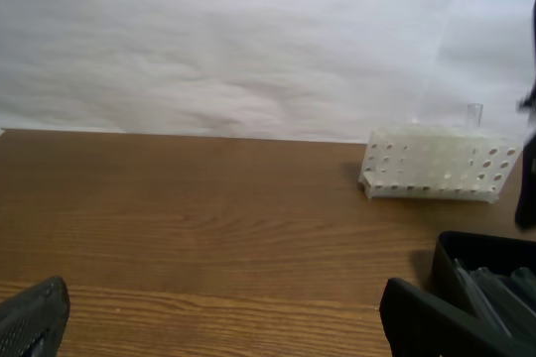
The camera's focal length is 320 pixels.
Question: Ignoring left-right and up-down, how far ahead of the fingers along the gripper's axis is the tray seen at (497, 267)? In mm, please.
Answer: approximately 193 mm

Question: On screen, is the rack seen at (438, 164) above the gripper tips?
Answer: yes

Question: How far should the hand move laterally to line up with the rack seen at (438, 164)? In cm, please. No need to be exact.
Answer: 28 cm to the right

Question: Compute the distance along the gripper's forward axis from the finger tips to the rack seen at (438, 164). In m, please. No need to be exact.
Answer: approximately 0.33 m

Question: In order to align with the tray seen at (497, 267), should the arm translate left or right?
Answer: right

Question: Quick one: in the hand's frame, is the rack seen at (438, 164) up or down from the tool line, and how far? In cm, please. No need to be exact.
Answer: 10 cm down

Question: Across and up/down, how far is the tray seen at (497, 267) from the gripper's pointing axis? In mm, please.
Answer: 281 mm to the right / 155 mm down

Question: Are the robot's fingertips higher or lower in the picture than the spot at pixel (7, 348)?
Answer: higher

